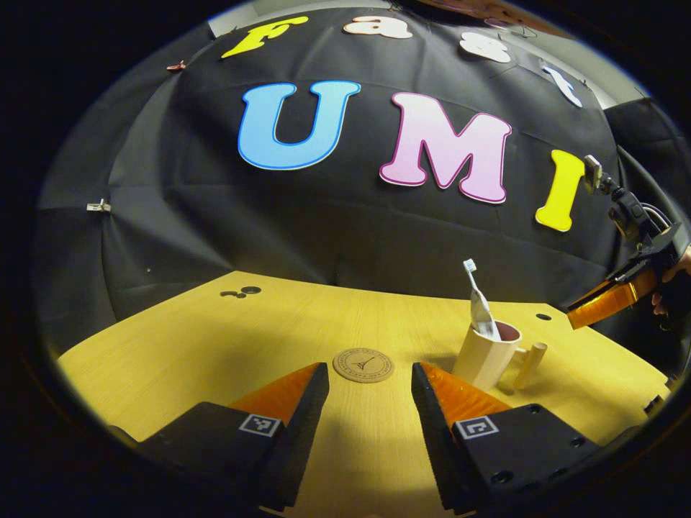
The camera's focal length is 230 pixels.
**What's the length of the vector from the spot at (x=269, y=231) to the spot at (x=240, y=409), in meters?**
0.596 m.

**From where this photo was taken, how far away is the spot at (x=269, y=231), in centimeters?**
62.7 cm.

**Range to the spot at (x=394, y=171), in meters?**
0.522 m.

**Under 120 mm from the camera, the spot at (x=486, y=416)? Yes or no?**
Yes.

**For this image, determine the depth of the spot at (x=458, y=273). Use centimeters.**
62.1 cm.

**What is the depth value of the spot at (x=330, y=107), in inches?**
18.4 in.

